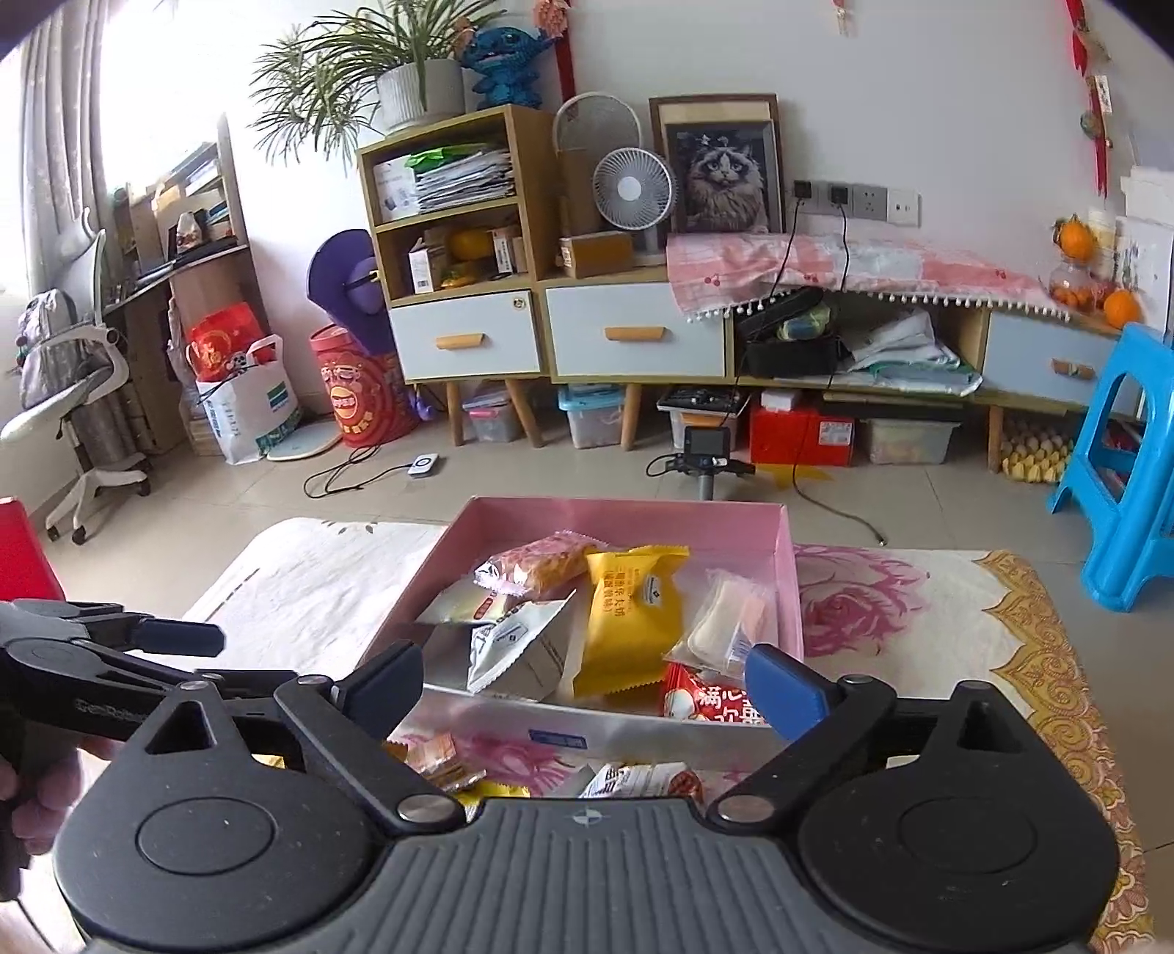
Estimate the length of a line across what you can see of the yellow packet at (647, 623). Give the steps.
Actual size ≈ 5.7 cm
Edges: (589, 618), (682, 626)
Size in pixels = √((682 − 589)² + (626 − 618)²) = 93 px
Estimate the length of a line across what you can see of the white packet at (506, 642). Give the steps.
Actual size ≈ 5.5 cm
Edges: (471, 638), (566, 650)
Size in pixels = √((566 − 471)² + (650 − 638)²) = 96 px
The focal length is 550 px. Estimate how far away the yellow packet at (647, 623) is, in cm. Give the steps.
Distance from the camera = focal length × actual size / size in pixels = 550 × 5.7 / 93 = 33.7 cm
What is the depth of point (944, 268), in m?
0.843
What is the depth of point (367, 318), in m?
1.259
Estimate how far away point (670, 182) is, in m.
0.964
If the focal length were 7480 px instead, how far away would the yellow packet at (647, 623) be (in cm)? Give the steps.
Distance from the camera = focal length × actual size / size in pixels = 7480 × 5.7 / 93 = 458.5 cm
